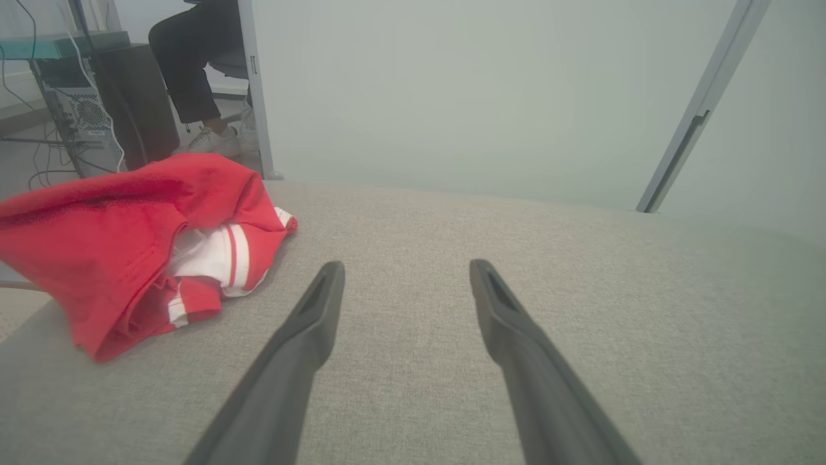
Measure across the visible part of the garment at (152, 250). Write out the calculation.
Actual span: about 12.5 cm
Endpoints: (119, 173), (184, 324)
Span in the image = sqrt((184 - 119)^2 + (324 - 173)^2) = 164 px
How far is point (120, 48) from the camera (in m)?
1.06
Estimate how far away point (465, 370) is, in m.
0.23
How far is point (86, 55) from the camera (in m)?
0.92
